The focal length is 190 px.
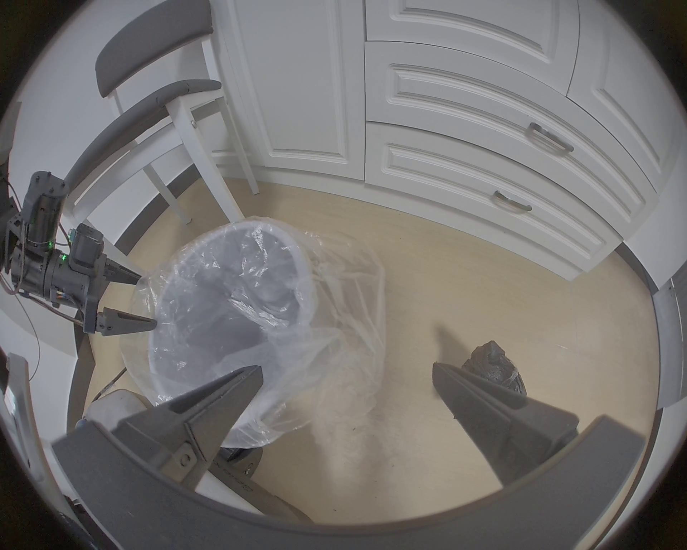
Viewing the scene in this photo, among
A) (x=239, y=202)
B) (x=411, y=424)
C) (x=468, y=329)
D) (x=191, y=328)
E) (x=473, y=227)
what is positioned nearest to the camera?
(x=191, y=328)

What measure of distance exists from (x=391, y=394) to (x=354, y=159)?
57.7cm

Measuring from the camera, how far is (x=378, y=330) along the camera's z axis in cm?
38.5

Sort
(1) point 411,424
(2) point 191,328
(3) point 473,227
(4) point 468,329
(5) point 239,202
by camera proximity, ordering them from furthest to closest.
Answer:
(5) point 239,202, (3) point 473,227, (4) point 468,329, (1) point 411,424, (2) point 191,328

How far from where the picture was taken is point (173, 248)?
0.563 metres

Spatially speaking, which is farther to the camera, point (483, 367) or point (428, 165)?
point (428, 165)

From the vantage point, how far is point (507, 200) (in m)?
0.342

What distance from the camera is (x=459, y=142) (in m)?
0.308

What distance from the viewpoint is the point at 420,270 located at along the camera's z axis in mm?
453

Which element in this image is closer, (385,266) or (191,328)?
(191,328)

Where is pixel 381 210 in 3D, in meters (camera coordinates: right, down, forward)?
(0.122, -0.211, 0.572)

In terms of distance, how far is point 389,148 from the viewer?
400 millimetres

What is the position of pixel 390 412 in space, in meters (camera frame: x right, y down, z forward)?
(0.091, 0.262, 0.300)

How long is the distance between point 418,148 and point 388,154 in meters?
0.081

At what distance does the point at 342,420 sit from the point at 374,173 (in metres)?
0.599

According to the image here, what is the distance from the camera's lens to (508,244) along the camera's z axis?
44.7 cm

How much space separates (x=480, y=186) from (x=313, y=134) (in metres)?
0.465

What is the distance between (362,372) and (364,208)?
47.5 centimetres

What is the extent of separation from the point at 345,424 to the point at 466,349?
297 mm

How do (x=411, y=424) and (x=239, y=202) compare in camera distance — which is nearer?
(x=411, y=424)

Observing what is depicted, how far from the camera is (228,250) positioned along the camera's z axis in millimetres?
228

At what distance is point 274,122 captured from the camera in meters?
0.444

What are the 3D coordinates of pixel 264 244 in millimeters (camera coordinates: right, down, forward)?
(-100, -39, 223)
